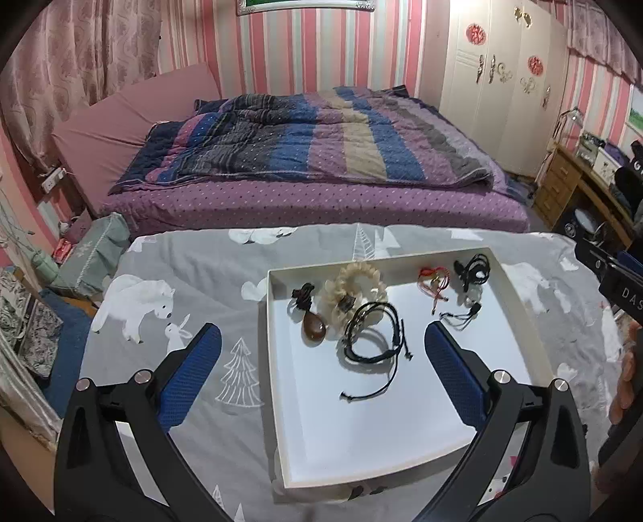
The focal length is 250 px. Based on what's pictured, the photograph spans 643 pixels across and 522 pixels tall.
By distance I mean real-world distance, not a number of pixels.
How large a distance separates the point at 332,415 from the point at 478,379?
192 mm

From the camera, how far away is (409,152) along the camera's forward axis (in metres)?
1.028

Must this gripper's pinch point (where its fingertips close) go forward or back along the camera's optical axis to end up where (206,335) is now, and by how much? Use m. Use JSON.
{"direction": "back", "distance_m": 0.034}

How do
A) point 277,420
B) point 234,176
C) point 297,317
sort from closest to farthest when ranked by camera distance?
1. point 277,420
2. point 297,317
3. point 234,176

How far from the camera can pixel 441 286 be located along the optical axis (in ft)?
1.023

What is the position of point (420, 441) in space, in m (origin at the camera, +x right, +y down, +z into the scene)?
(0.102, 0.189, 0.186)

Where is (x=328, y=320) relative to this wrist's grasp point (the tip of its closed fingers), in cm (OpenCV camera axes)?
(0.8, 3.9, 14.9)

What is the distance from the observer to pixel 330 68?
6.599ft

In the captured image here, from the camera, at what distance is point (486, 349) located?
0.248 meters

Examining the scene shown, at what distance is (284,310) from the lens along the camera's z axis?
290 mm

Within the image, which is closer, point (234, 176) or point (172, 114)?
point (234, 176)

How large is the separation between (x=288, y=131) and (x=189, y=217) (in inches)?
27.64

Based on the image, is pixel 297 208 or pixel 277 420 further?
pixel 297 208

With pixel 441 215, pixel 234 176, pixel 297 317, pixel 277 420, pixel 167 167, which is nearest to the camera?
pixel 277 420

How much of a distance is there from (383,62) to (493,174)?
186.5 centimetres

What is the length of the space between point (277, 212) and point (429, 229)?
2.130 feet

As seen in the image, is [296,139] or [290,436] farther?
[296,139]

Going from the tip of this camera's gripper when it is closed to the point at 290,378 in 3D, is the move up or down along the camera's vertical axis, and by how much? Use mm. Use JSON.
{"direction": "down", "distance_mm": 93}

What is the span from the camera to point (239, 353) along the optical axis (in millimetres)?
252

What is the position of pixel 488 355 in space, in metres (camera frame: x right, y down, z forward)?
(0.210, 0.125, 0.242)

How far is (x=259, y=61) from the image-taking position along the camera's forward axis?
6.340 ft

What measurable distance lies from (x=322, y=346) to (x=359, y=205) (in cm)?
72.5

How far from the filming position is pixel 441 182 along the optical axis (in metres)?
0.916

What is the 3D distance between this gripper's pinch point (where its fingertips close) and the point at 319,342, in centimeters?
14.7

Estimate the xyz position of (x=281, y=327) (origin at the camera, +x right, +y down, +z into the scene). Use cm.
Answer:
(-4.5, 8.2, 27.5)

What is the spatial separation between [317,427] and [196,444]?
0.428 ft

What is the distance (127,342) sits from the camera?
0.242 m
